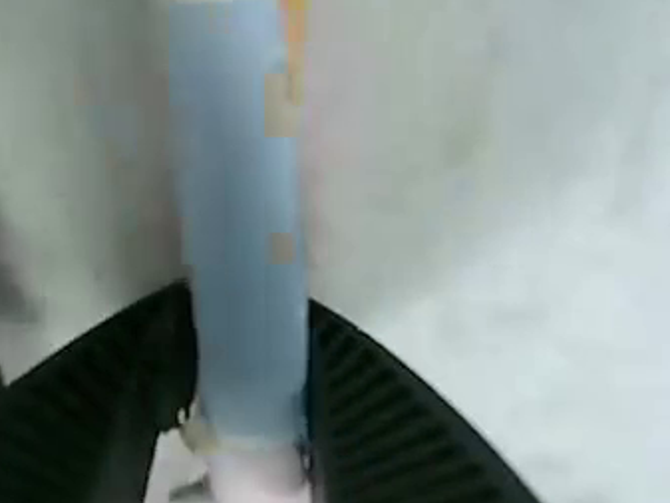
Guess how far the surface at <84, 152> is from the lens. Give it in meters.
0.118 m
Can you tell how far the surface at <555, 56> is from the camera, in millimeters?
118 mm
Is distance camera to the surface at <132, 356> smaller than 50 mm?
no
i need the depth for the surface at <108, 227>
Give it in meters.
0.124 m
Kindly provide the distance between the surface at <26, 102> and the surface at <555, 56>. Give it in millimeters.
69 mm
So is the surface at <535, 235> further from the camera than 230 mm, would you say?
no
